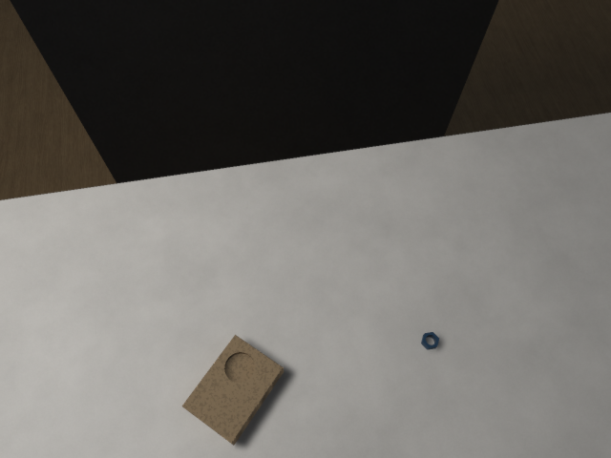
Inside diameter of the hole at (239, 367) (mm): 24 millimeters
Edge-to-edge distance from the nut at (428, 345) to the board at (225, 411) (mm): 119 millimeters
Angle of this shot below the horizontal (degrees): 63 degrees
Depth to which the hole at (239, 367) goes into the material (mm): 5 millimeters
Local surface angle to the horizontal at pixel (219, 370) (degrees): 1 degree
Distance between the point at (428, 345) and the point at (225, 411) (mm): 173 millimeters
